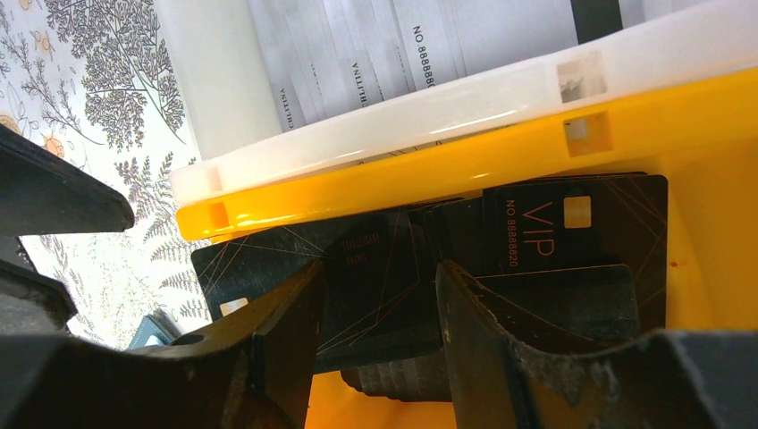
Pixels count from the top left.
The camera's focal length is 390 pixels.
How much space is there between your fingertips and the black vip card @ (380,325)? Round it. Answer in a sentence.
=> I'd put it at 2 cm.
